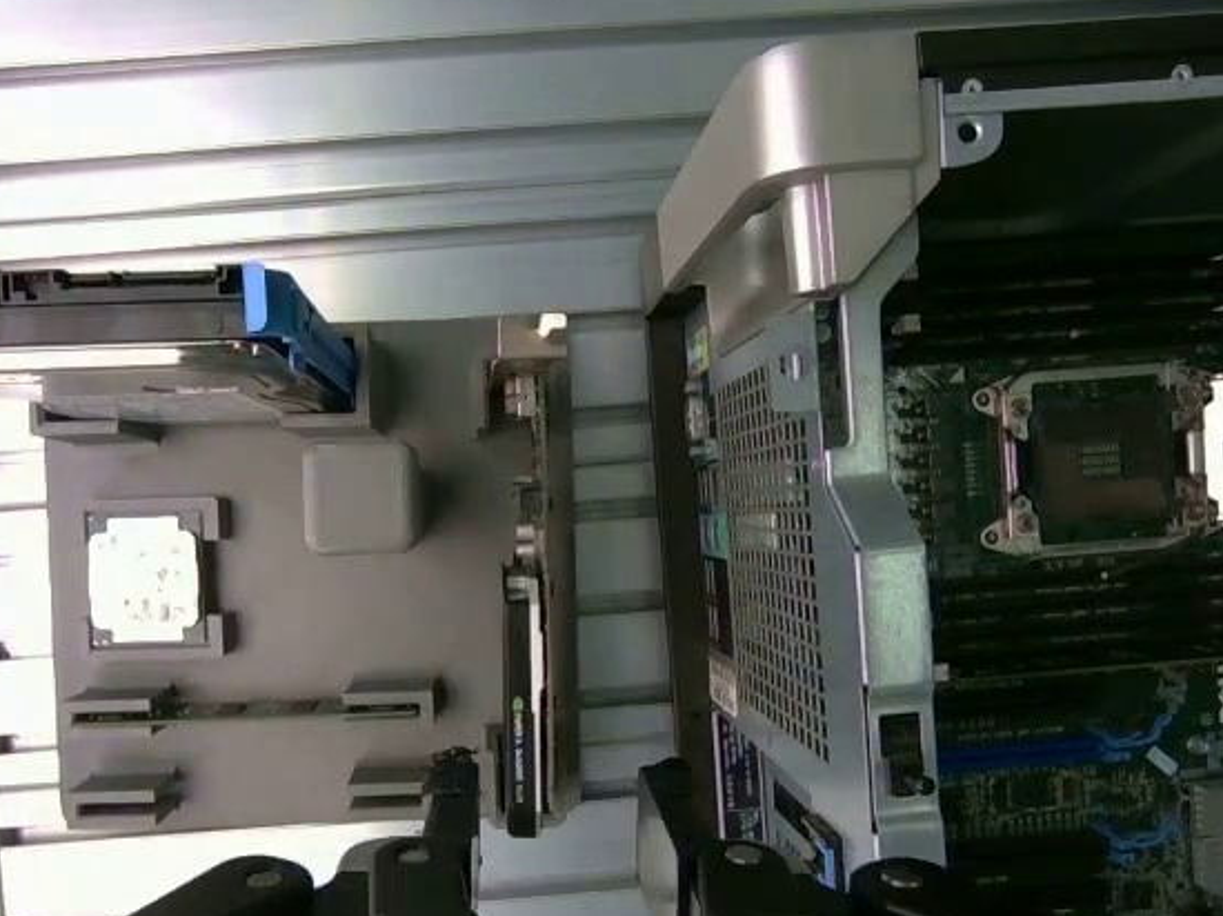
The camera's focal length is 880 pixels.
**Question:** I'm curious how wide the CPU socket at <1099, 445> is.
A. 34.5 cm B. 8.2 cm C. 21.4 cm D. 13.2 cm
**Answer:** B

